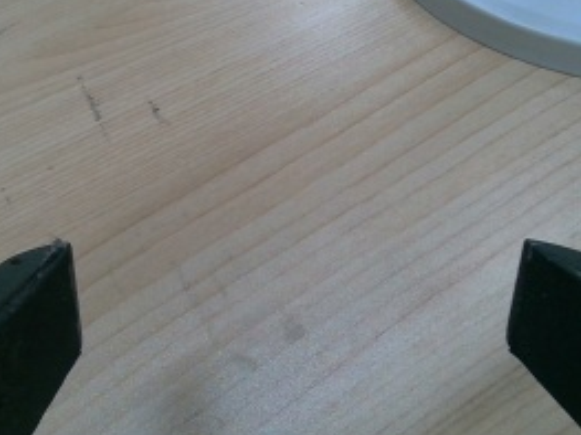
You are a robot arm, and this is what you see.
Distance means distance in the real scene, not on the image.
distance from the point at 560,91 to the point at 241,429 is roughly 0.154 m
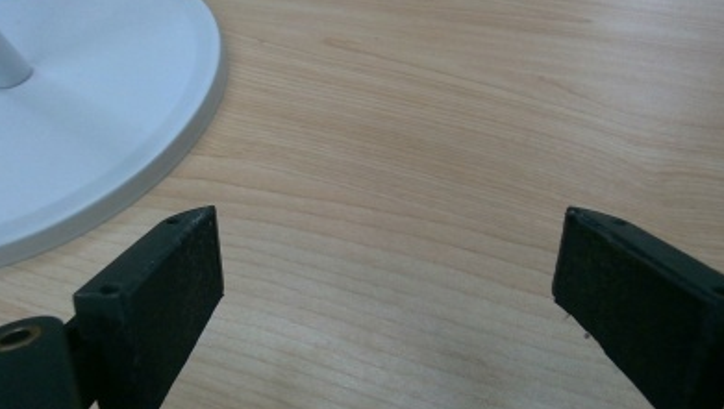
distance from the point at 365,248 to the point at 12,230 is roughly 0.137 m
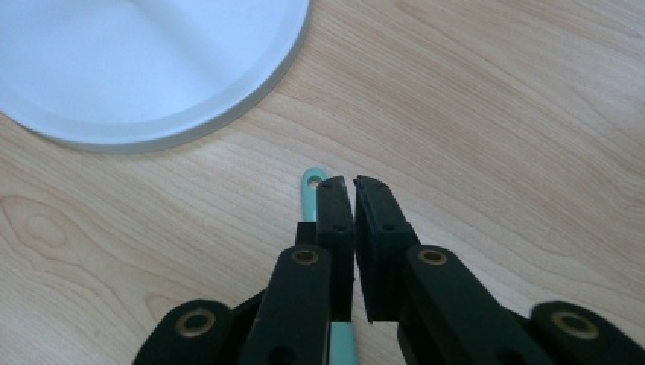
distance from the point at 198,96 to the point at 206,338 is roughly 0.155 m
